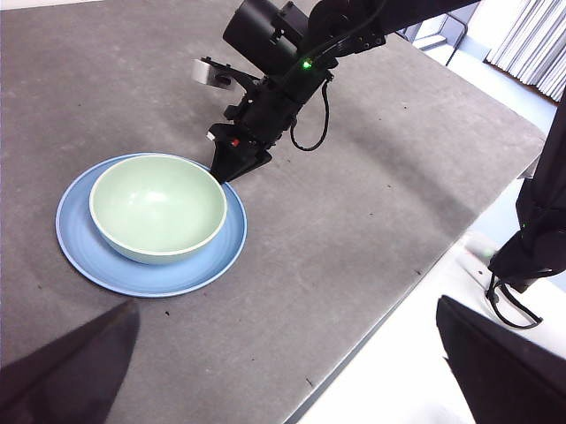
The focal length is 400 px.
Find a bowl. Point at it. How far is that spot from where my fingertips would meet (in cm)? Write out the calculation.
Where the fingertips would meet: at (292, 308), depth ≈ 12.3 cm
Bowl: at (157, 207), depth ≈ 49.2 cm
Ahead = object depth - fingertip depth = 49.2 - 12.3 = 36.9 cm
Right of the fingertips ≈ -16.2 cm
Down from the fingertips ≈ -3.6 cm
Straight-line distance = √(ahead² + right² + down²) = √(36.9² + (-16.2)² + (-3.6)²) = 40.5 cm
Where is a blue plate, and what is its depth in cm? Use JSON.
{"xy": [99, 262], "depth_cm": 42.2}
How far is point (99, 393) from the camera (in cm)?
10.1
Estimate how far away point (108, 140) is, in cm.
55.0
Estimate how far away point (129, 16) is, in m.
0.781
